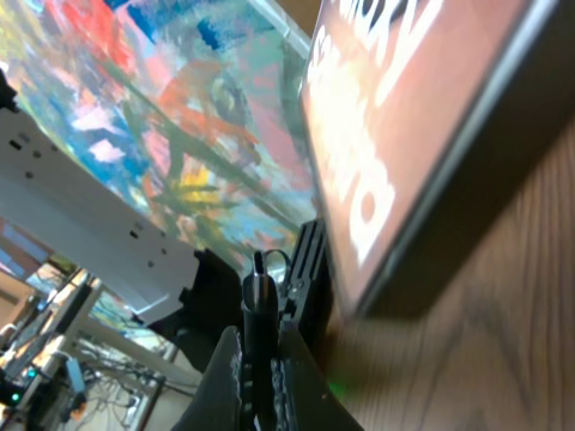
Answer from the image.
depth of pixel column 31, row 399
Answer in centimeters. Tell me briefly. Pixel column 31, row 399 appears at a camera distance of 118.5 centimeters.
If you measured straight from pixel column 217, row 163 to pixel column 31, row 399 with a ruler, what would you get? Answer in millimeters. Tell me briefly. The distance separating pixel column 217, row 163 and pixel column 31, row 399 is roughly 984 millimeters.
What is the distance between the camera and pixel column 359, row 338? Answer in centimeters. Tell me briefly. The depth of pixel column 359, row 338 is 38.7 centimeters.
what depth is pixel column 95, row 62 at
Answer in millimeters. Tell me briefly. Along the camera's viewing axis, pixel column 95, row 62 is 939 millimeters out.
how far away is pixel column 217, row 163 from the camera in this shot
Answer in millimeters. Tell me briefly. Measured from the camera, pixel column 217, row 163 is 1106 millimeters away.
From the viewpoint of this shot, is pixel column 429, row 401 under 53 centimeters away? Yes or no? Yes.
